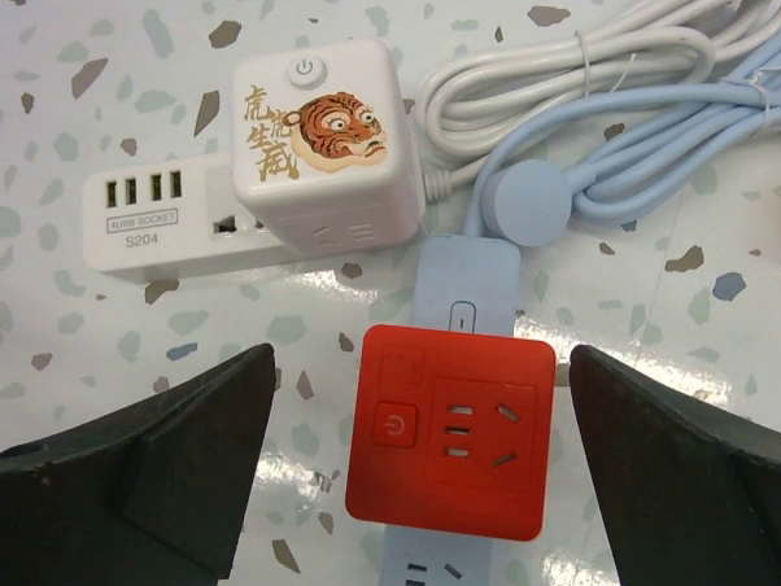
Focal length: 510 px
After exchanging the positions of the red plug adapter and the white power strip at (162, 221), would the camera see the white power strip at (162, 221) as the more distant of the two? no
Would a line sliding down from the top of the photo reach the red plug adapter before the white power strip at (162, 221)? no
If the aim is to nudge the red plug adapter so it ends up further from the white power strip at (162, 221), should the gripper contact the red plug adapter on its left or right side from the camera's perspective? left
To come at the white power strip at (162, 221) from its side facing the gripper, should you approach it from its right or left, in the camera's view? right
